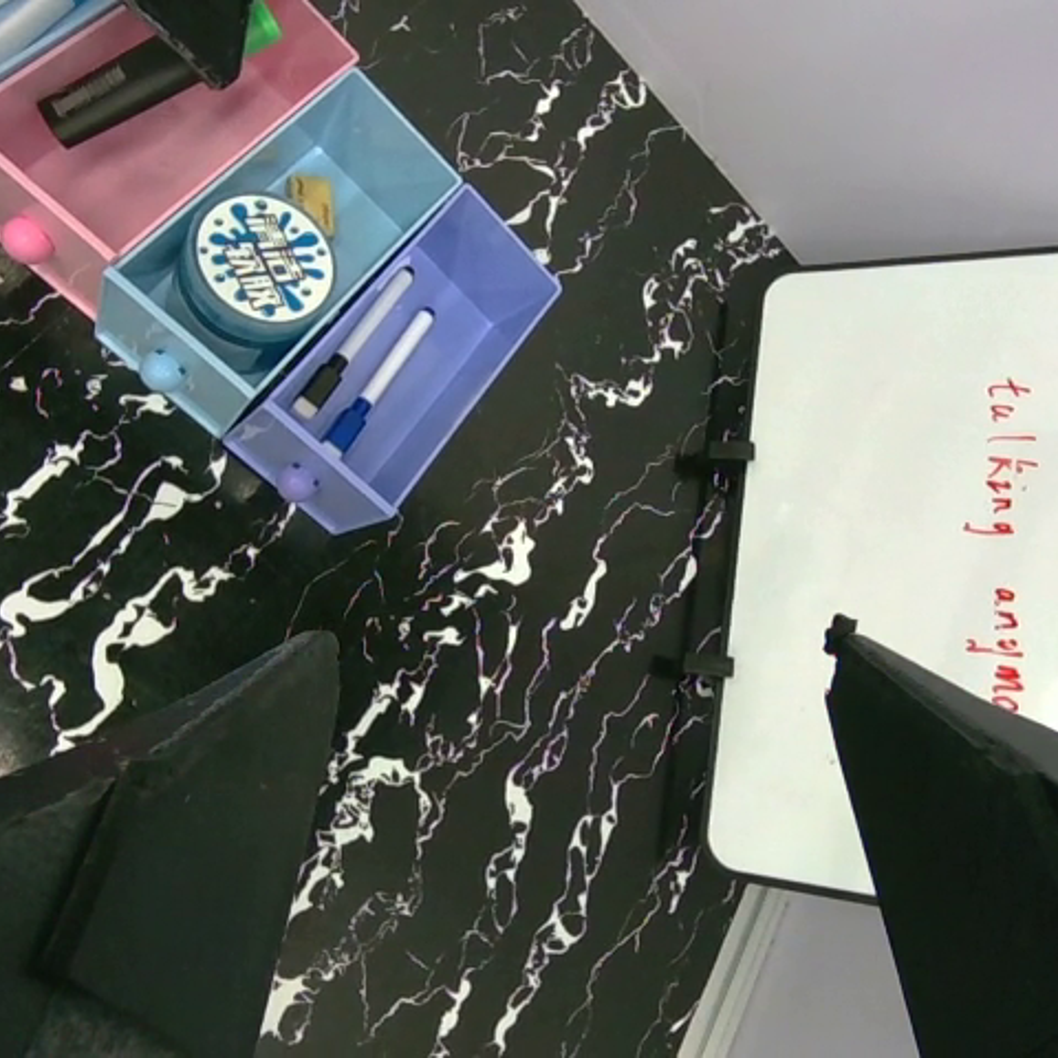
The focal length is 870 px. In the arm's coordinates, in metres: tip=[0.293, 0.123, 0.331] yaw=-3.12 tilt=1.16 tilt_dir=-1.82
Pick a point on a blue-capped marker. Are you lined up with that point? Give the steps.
Blue-capped marker: pixel (349, 424)
Going straight down, the gripper lands at: (232, 701)
Gap right in the picture ≈ 0.043 m
Gap up in the picture ≈ 0.141 m
Picture right, in the arm's axes = (cos(yaw), sin(yaw)) = (cos(-3.12), sin(-3.12)) = (-1.000, -0.022)
Picture up, in the arm's axes = (-sin(yaw), cos(yaw)) = (0.022, -1.000)
Move = gap right × picture right + gap up × picture up = 0.043 × (-1.000, -0.022) + 0.141 × (0.022, -1.000) = (-0.040, -0.142) m
Target = tip + move = (0.293, 0.123) + (-0.040, -0.142) = (0.253, -0.019) m
Distance to move = √((-0.040)² + (-0.142)²) = 0.148 m
Lined up (within 0.02 m)? 0.148 ≥ 0.02, so no
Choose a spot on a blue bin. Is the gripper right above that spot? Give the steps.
Blue bin: pixel (349, 137)
Going straight down, the gripper lands at: (232, 701)
Gap right in the picture ≈ 0.028 m
Gap up in the picture ≈ 0.292 m
Picture right, in the arm's axes = (cos(yaw), sin(yaw)) = (cos(-3.12), sin(-3.12)) = (-1.000, -0.022)
Picture up, in the arm's axes = (-sin(yaw), cos(yaw)) = (0.022, -1.000)
Move = gap right × picture right + gap up × picture up = 0.028 × (-1.000, -0.022) + 0.292 × (0.022, -1.000) = (-0.022, -0.293) m
Target = tip + move = (0.293, 0.123) + (-0.022, -0.293) = (0.271, -0.170) m
Distance to move = √((-0.022)² + (-0.293)²) = 0.294 m
Lined up (within 0.02 m)? 0.294 ≥ 0.02, so no
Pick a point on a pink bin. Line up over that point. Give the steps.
Pink bin: pixel (159, 148)
Going straight down, the gripper lands at: (232, 701)
Gap right in the picture ≈ -0.059 m
Gap up in the picture ≈ 0.270 m
Picture right, in the arm's axes = (cos(yaw), sin(yaw)) = (cos(-3.12), sin(-3.12)) = (-1.000, -0.022)
Picture up, in the arm's axes = (-sin(yaw), cos(yaw)) = (0.022, -1.000)
Move = gap right × picture right + gap up × picture up = -0.059 × (-1.000, -0.022) + 0.270 × (0.022, -1.000) = (0.065, -0.269) m
Target = tip + move = (0.293, 0.123) + (0.065, -0.269) = (0.358, -0.146) m
Distance to move = √(0.065² + (-0.269)²) = 0.277 m
Lined up before moving (within 0.02 m)? 0.277 ≥ 0.02, so no
